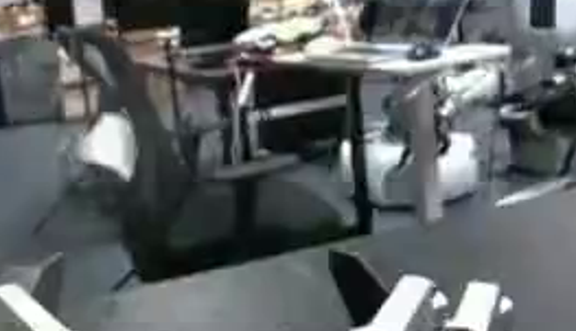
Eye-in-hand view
**Question:** How far away from the viewer does the point at (471, 53) sit?
1. 0.59 metres
2. 1.05 metres
3. 0.33 metres
4. 1.88 metres
**Answer:** 4. 1.88 metres

**Question:** How far away from the viewer does the point at (235, 299) sit?
1. 0.91 metres
2. 0.63 metres
**Answer:** 2. 0.63 metres

**Question:** How far away from the viewer does the point at (517, 283) sit?
1. 0.62 metres
2. 0.36 metres
3. 1.07 metres
**Answer:** 1. 0.62 metres

**Question:** How far away from the viewer does the point at (145, 207) sit?
1. 3.96 metres
2. 1.86 metres
**Answer:** 2. 1.86 metres

**Question:** How far away from the viewer does the point at (263, 213) sit?
1. 3.15 metres
2. 1.82 metres
**Answer:** 2. 1.82 metres

